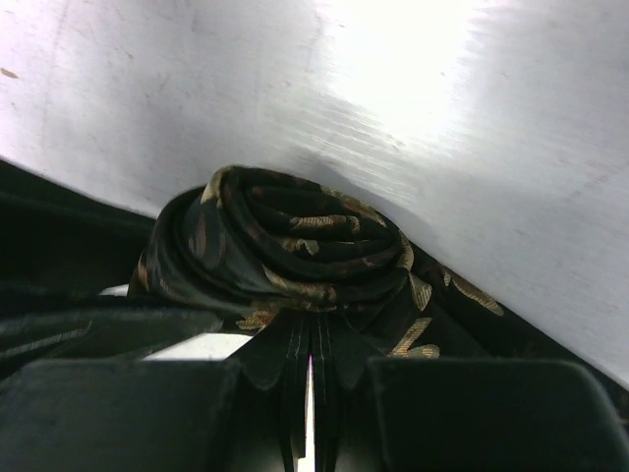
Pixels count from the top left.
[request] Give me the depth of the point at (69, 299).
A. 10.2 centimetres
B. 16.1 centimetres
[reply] A
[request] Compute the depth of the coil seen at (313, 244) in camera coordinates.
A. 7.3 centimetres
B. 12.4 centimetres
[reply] B
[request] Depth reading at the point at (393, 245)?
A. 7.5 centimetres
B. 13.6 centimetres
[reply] B
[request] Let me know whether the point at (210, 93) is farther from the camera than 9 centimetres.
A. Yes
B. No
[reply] A
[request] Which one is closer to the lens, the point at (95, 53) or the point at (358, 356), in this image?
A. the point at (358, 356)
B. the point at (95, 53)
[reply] A
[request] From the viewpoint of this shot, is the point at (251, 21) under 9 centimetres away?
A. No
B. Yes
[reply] A
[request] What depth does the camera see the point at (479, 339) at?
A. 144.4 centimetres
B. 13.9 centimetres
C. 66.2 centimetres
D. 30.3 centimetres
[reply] B
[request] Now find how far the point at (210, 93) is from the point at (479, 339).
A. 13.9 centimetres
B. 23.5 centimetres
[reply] A
